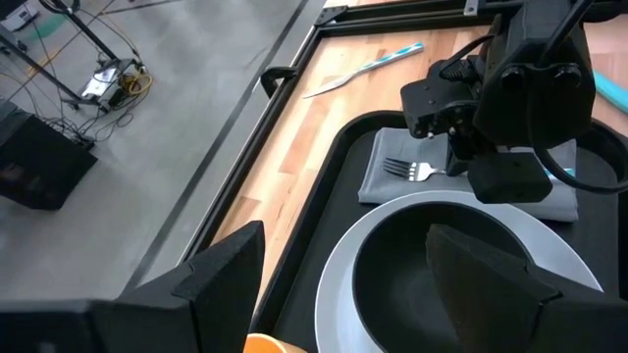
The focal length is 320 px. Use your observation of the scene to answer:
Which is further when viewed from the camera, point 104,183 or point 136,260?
point 104,183

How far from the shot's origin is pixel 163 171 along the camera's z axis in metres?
2.025

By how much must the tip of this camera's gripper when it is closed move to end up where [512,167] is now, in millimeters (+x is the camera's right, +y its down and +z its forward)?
(152, -29, 152)

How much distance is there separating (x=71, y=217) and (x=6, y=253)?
19.77 inches

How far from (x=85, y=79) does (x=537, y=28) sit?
3.713 m

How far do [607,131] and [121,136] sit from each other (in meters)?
2.795

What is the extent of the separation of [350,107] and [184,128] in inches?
76.61

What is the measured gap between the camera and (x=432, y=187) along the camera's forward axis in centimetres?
39.8

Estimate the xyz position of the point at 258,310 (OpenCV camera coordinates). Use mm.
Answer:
(-69, 155, 375)

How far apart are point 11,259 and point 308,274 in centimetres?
261.1

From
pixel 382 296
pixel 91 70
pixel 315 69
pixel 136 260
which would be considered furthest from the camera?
pixel 91 70

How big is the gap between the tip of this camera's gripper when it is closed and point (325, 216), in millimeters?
328

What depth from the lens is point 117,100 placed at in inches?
107.54

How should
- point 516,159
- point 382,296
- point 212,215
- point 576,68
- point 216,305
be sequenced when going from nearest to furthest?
point 216,305
point 576,68
point 516,159
point 382,296
point 212,215

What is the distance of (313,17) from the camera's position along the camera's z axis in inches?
95.99

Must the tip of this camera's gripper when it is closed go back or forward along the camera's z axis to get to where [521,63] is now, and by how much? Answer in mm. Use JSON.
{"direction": "forward", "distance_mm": 76}

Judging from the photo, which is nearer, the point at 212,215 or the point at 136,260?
the point at 212,215

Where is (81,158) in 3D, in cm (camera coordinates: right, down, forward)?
(-169.2, -15.4, 226.4)

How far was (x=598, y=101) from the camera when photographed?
0.391 m

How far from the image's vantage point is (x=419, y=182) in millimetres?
408

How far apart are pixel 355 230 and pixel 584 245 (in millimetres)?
232

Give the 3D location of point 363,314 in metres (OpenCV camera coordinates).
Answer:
(0.042, 0.120, 0.283)

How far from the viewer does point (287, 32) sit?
2454 mm

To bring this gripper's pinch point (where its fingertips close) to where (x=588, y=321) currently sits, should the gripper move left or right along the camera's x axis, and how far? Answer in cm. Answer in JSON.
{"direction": "right", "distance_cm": 3.2}

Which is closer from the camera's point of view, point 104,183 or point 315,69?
point 315,69

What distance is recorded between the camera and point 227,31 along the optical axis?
9.309 ft

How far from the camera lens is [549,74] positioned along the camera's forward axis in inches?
7.05
